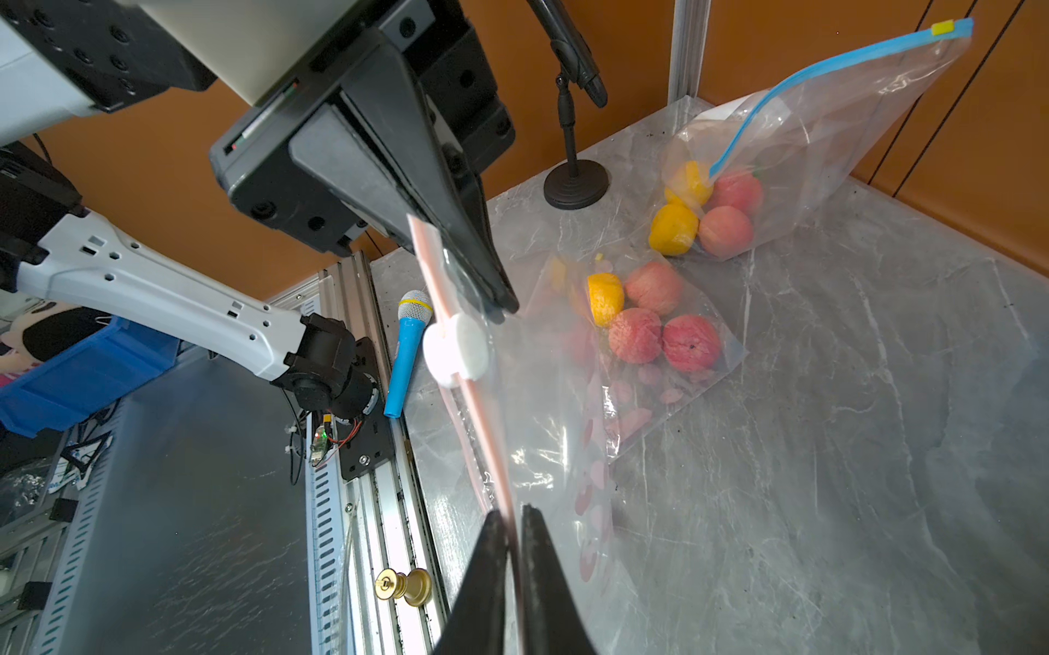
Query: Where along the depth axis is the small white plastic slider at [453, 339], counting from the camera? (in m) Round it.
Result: It's about 0.09 m away.
